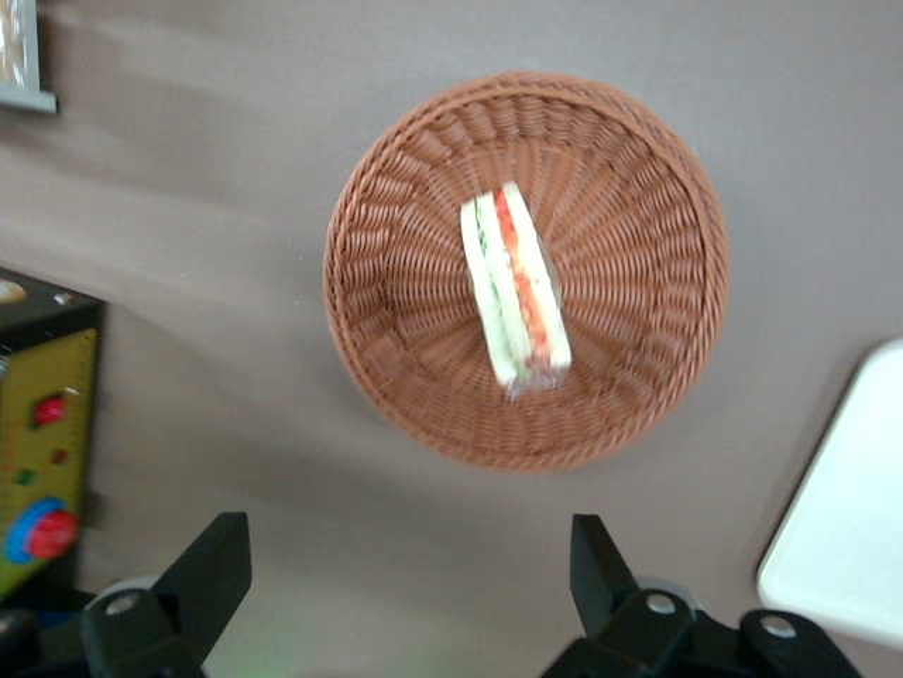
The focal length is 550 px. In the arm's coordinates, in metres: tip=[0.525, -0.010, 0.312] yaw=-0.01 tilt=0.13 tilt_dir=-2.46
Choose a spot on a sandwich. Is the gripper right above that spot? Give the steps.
Sandwich: at (514, 298)
Going straight down, the gripper lands at: (473, 321)
Offset right in the image ≈ 0.032 m
Offset up in the image ≈ 0.033 m
Image right, in the arm's axes = (cos(yaw), sin(yaw)) = (cos(-0.01), sin(-0.01)) = (1.000, -0.010)
Image up, in the arm's axes = (-sin(yaw), cos(yaw)) = (0.010, 1.000)
Move = offset right × image right + offset up × image up = 0.032 × (1.000, -0.010) + 0.033 × (0.010, 1.000) = (0.032, 0.033) m
Goal = tip + move = (0.525, -0.010) + (0.032, 0.033) = (0.557, 0.023) m
Length of the move = √(0.032² + 0.033²) = 0.046 m
Lined up (within 0.02 m)? 0.046 ≥ 0.02, so no
